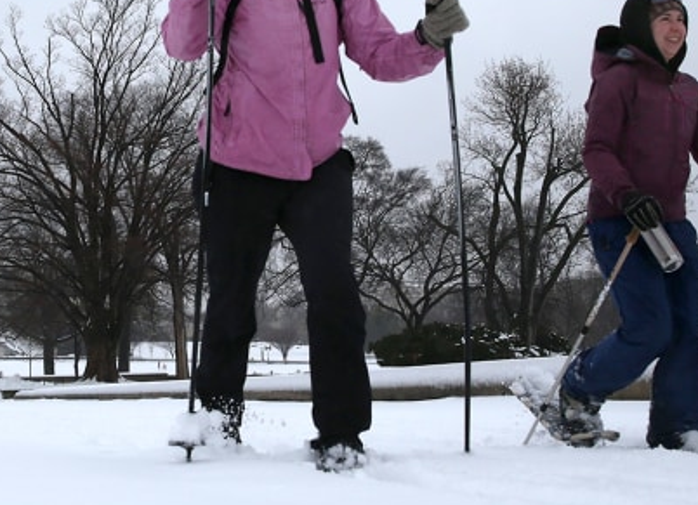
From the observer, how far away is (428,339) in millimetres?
15492

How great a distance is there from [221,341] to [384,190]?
31.3 metres

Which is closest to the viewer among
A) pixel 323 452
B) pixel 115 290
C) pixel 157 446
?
pixel 323 452

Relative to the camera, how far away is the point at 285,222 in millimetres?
3742

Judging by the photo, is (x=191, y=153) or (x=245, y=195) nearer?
(x=245, y=195)

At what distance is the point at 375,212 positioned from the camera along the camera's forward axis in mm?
34135

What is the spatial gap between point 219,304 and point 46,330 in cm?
3508

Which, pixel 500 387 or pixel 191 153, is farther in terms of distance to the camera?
pixel 191 153

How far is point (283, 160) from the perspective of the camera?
3.55 m

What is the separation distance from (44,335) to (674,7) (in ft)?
122

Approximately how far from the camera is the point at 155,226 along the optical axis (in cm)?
2622

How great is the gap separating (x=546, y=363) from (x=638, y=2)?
4791 mm

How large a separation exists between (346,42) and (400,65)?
0.23 metres

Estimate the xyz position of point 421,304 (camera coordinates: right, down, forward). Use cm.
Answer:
(231, 168, 3448)

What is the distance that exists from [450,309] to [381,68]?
191 ft

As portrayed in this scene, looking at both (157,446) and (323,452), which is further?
(157,446)

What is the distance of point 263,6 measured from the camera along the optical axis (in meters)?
3.69

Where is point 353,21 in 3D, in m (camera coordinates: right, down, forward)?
(0.02, -0.86, 3.90)

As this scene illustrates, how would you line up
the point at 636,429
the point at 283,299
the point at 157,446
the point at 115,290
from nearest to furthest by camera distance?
1. the point at 157,446
2. the point at 636,429
3. the point at 115,290
4. the point at 283,299

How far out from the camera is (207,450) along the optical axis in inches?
138

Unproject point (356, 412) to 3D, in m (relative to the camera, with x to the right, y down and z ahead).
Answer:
(0.02, 0.52, 3.45)

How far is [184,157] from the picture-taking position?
2708cm

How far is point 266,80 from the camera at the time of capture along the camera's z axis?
11.8 ft
